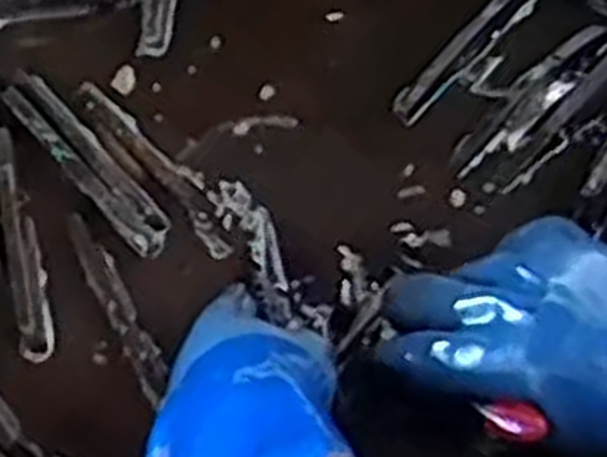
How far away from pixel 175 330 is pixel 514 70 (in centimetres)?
26.0

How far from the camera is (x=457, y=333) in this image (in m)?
0.571

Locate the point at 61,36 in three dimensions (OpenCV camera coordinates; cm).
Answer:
(-15.3, -12.1, 72.6)

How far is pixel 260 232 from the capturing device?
0.674 meters

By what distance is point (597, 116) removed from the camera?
2.284 feet

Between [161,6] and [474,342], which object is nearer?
[474,342]

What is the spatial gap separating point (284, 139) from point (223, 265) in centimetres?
8.6

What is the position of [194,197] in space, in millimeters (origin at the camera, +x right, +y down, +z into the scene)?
(-64, -18, 683)

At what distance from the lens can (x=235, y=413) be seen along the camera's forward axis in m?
0.506

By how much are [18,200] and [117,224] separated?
0.194ft

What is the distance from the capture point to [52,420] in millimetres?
622

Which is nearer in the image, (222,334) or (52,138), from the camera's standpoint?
(222,334)

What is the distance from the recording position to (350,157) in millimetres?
691

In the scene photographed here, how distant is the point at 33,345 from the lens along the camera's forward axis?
0.638 meters

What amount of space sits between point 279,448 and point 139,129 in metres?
0.289

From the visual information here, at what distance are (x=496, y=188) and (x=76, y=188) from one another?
0.243 metres

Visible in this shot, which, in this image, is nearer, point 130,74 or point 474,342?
point 474,342

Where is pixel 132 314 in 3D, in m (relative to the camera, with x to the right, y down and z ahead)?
(-0.095, 0.047, 0.652)

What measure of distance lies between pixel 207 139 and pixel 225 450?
0.257 metres

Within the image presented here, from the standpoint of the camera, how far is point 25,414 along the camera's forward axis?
62.3 cm

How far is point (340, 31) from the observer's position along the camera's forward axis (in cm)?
72.8
